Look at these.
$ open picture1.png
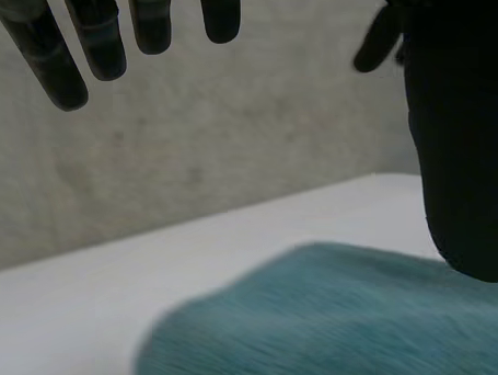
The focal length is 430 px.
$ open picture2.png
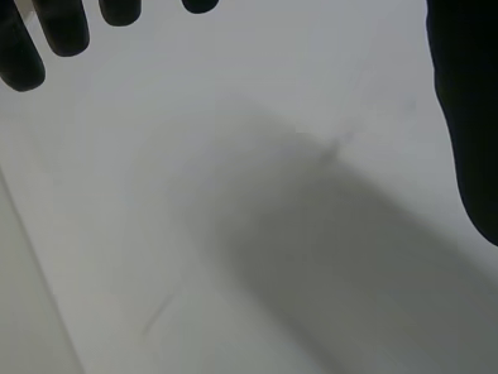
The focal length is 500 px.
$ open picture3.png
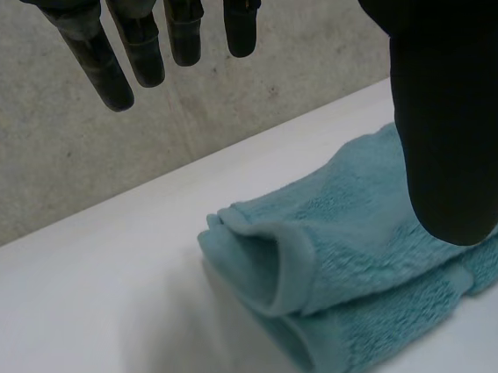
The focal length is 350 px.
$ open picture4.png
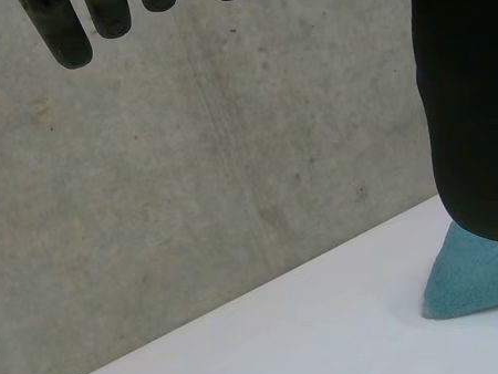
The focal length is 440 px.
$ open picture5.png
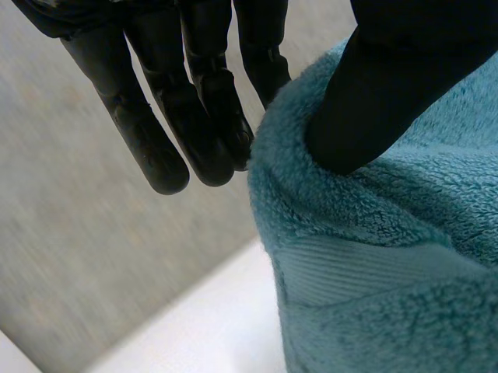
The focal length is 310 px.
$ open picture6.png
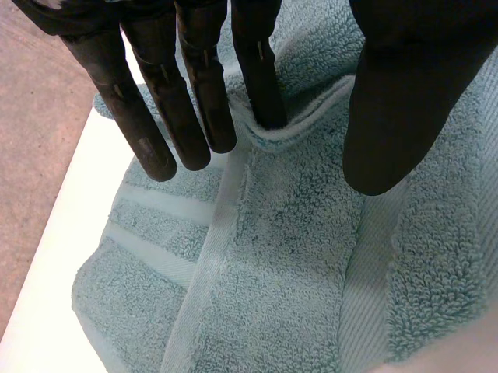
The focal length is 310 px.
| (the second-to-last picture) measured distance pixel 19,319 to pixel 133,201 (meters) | 0.276 |
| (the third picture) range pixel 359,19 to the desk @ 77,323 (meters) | 0.838 |
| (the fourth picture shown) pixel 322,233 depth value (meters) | 0.809 |
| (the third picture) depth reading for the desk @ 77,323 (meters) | 0.326 |
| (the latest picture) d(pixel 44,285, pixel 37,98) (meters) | 0.299 |
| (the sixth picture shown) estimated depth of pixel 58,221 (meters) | 0.465 |
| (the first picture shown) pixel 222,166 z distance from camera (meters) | 0.714 |
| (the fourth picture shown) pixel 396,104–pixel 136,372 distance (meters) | 0.649 |
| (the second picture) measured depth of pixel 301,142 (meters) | 0.334 |
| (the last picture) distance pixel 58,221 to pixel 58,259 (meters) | 0.077 |
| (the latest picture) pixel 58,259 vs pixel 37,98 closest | pixel 58,259 |
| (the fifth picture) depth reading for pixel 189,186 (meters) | 0.583 |
